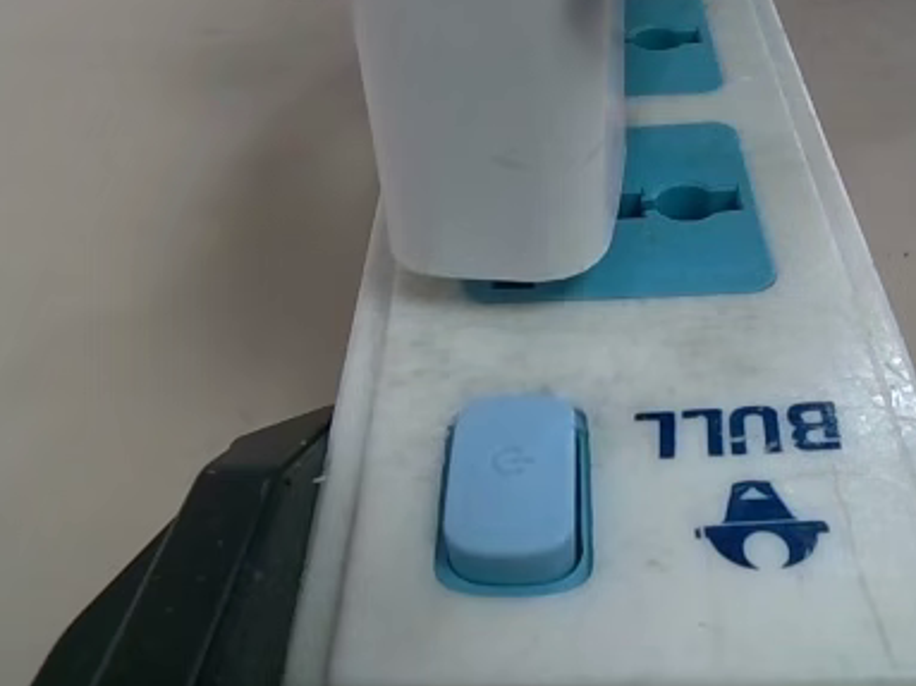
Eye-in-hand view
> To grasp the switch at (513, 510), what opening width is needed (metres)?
0.01 metres.
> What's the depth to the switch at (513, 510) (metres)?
0.08 metres.
